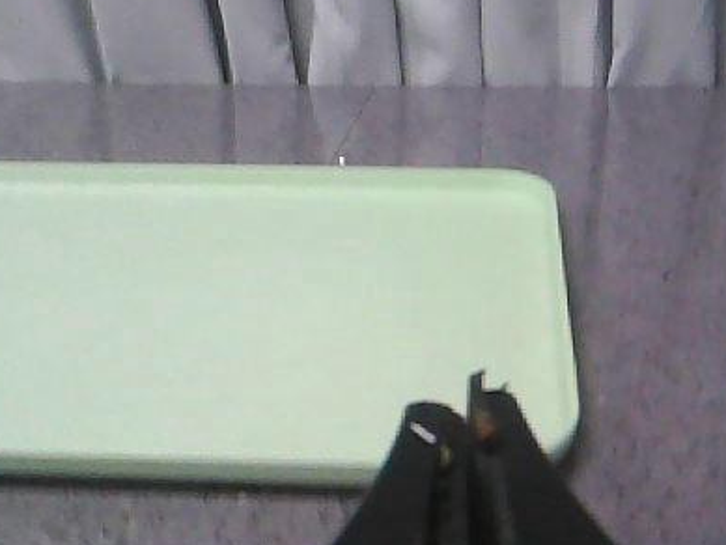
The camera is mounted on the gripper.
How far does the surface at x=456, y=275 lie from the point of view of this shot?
42.3 centimetres
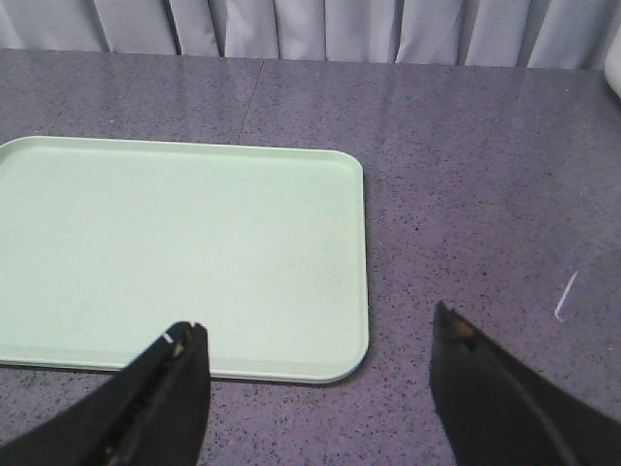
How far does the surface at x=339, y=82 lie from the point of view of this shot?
65.2 centimetres
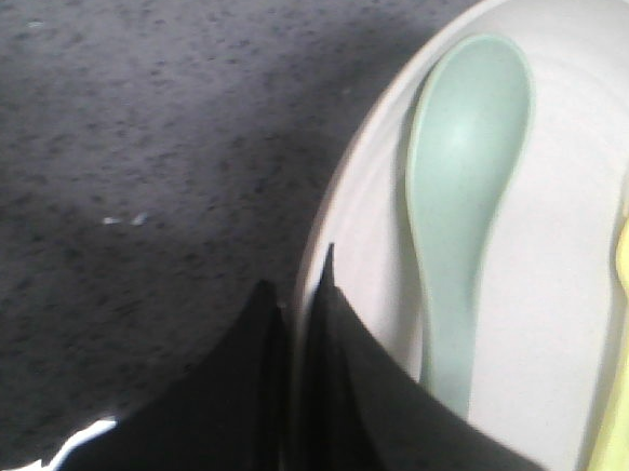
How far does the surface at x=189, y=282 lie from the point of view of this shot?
17.4 centimetres
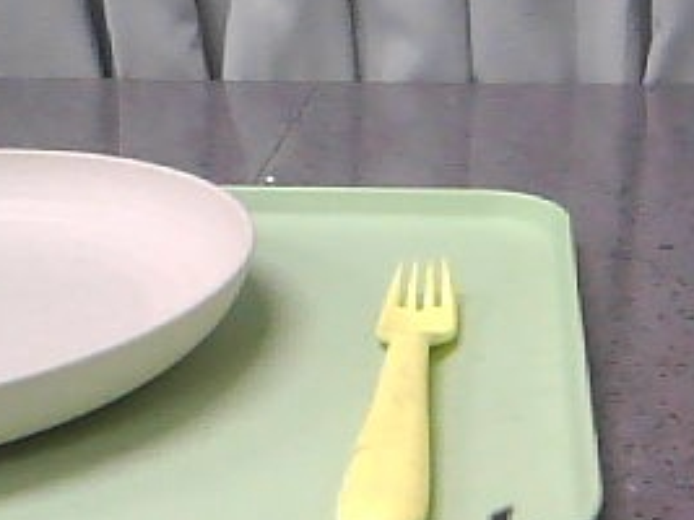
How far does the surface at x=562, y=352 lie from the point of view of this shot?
39.5 centimetres
